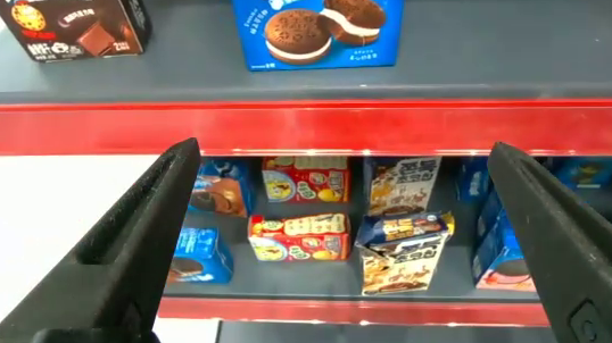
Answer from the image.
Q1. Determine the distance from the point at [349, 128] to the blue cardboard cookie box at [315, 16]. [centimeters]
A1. about 7.9 centimeters

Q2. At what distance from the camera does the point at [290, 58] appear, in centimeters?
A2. about 26.9 centimeters

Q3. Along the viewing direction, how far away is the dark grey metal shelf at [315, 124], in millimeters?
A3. about 264 millimeters

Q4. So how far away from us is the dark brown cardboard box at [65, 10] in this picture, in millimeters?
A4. about 277 millimeters

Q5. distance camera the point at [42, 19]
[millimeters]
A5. about 281 millimeters

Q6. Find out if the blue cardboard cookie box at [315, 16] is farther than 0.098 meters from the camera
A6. yes

